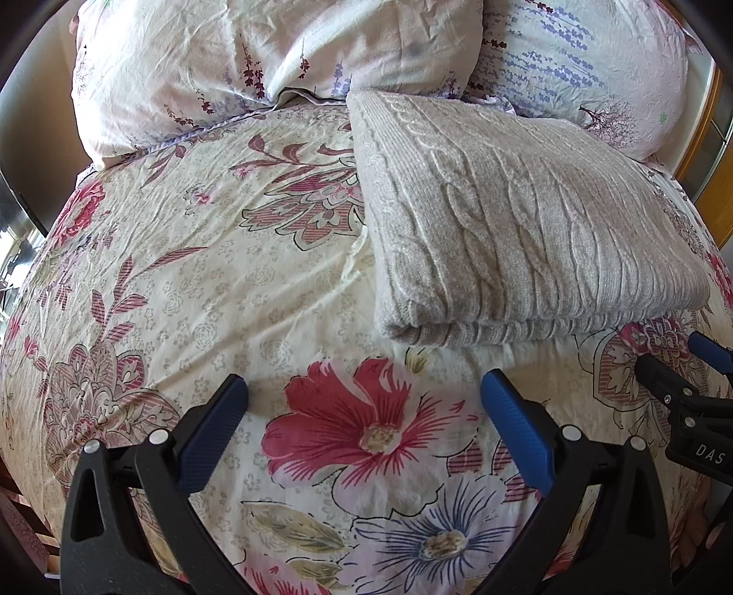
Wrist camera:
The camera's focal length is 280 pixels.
point <409, 257> camera distance: 3.7 in
point <471, 92> behind point <421, 437> (depth): 6.1 in
camera proximity point <290, 479> vs point <354, 166>: Point <290, 479>
point <531, 352> range from camera: 4.5 in
point <398, 203> distance from viewpoint: 3.9 in
